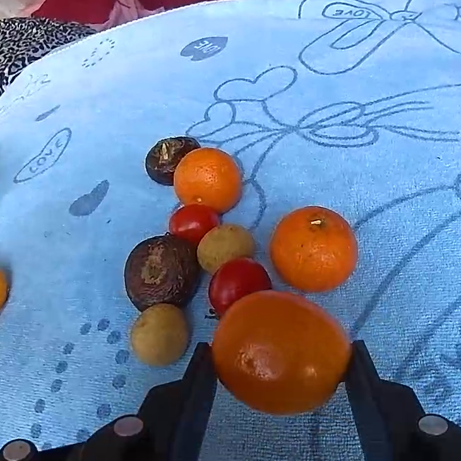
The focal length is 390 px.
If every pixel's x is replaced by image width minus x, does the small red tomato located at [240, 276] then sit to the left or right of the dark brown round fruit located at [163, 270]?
left
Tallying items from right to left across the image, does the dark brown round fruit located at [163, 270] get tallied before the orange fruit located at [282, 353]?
no
